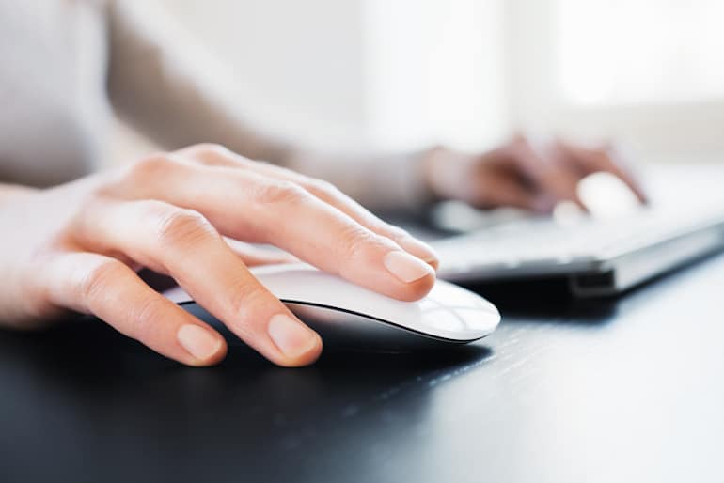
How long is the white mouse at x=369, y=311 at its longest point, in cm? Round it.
Maybe 10 cm.
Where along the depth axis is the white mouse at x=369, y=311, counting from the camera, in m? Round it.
The depth is 0.35 m.
